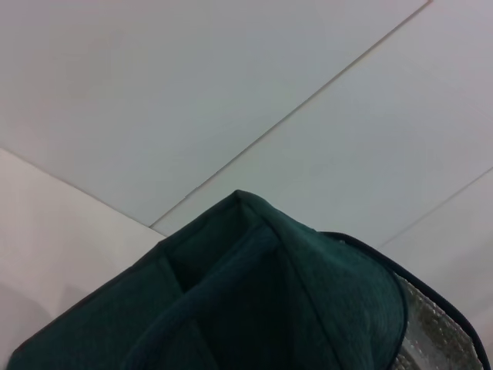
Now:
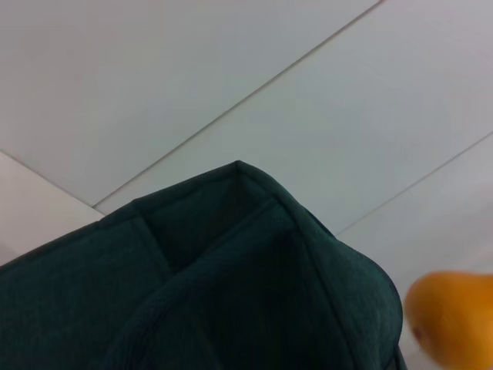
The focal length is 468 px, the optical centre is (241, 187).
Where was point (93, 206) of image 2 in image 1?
[150, 226]
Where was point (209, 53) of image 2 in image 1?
[257, 72]
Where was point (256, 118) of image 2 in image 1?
[305, 130]
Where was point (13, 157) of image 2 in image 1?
[74, 186]
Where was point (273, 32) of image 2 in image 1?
[320, 45]
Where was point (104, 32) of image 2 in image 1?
[154, 62]
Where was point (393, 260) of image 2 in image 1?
[453, 261]
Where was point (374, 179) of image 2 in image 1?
[431, 181]
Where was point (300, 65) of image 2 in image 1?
[349, 74]
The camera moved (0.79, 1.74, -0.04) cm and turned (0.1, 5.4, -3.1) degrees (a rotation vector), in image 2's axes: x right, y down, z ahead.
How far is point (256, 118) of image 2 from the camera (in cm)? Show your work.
Match in image 1: (305, 130)
Lens distortion: small
Without the rotation = (305, 130) rotated by (-0.1, -5.4, 3.1) degrees = (263, 134)
Disparity in y = 134 - 118 = 16 px
Pixels from centre = 134 - 187 = -53 px
Depth = (focal length × move down - pixels from centre × move ahead) / disparity = (468 × 1.74 - (-53) × (-0.04)) / 16 = (814.32 - 2.12) / 16 = 812.2 / 16 = 50.8 cm
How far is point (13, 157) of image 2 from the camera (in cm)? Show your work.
Match in image 1: (74, 186)
Lens distortion: small
Without the rotation = (74, 186) rotated by (-0.1, -5.4, 3.1) degrees = (23, 176)
Disparity in y = 176 - 157 = 19 px
Pixels from centre = 176 - 187 = -11 px
Depth = (focal length × move down - pixels from centre × move ahead) / disparity = (468 × 1.74 - (-11) × (-0.04)) / 19 = (814.32 - 0.44) / 19 = 813.88 / 19 = 42.8 cm
